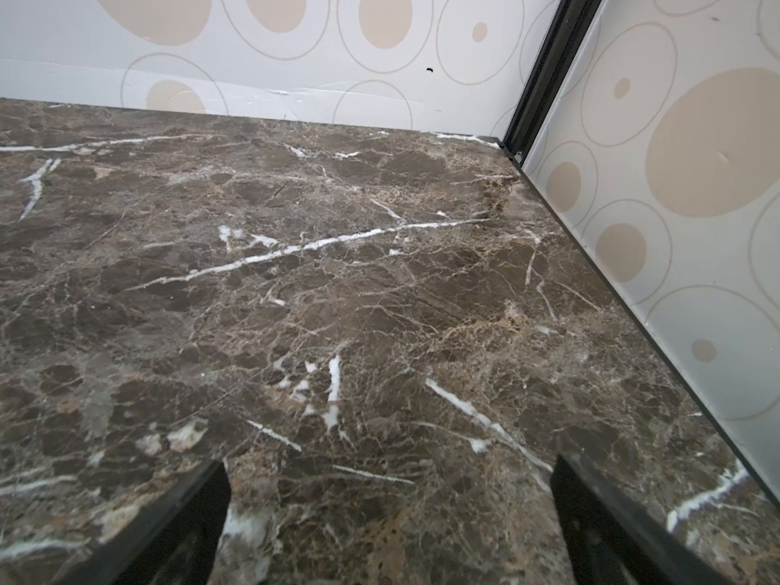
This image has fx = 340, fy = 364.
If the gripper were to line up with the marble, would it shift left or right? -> left
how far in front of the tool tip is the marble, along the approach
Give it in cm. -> 12.7 centimeters
